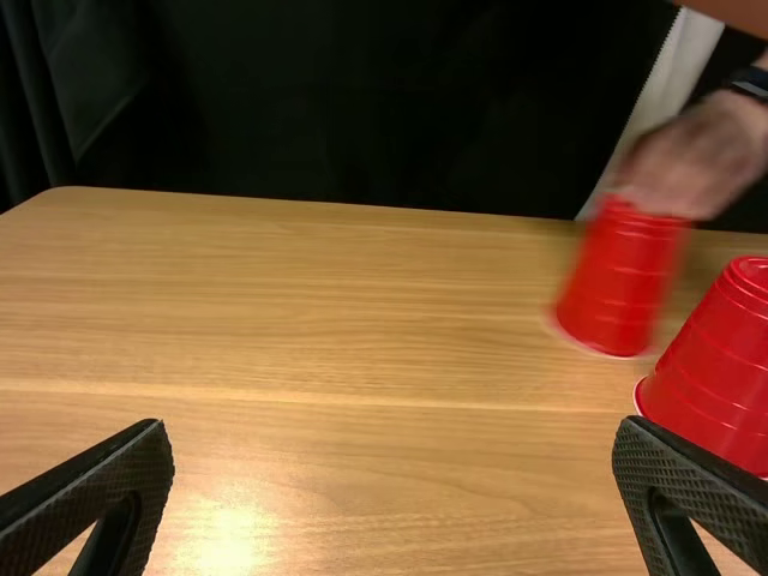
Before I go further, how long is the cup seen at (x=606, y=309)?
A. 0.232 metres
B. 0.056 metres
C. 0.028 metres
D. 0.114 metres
D. 0.114 metres
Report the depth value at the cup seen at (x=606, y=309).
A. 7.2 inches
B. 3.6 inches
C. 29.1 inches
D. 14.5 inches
D. 14.5 inches
